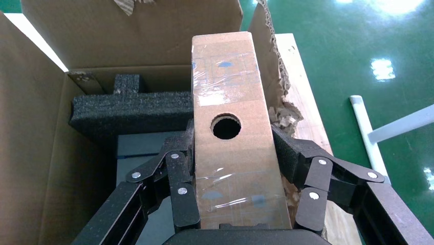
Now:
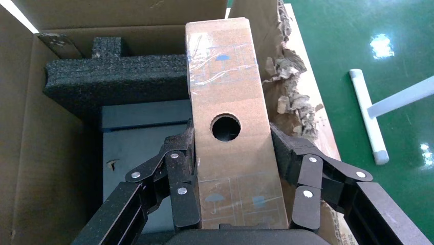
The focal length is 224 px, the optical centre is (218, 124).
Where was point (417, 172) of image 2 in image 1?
[420, 198]
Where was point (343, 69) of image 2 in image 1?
[343, 95]
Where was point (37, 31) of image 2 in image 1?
[67, 70]
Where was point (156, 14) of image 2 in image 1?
[172, 57]
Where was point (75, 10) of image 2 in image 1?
[102, 54]
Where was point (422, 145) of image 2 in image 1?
[425, 170]
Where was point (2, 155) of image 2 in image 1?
[35, 182]
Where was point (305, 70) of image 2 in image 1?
[301, 118]
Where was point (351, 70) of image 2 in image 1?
[352, 96]
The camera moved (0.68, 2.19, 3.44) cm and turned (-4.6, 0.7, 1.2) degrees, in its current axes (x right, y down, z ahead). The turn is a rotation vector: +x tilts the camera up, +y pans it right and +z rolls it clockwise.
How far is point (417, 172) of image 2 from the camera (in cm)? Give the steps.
Same point in image 1: (420, 198)
Lens distortion: small
Corrected for the turn = (420, 198) rotated by (4.6, -0.7, -1.2) degrees = (412, 174)
Disparity in x = 412 - 417 = -5 px, too small to triangulate
Depth ≈ 115.1 cm
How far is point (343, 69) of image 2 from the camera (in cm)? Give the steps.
Same point in image 1: (343, 95)
Lens distortion: small
Corrected for the turn = (343, 95) rotated by (4.6, -0.7, -1.2) degrees = (340, 74)
Disparity in y = 74 - 69 = 5 px, too small to triangulate
Depth ≈ 126.1 cm
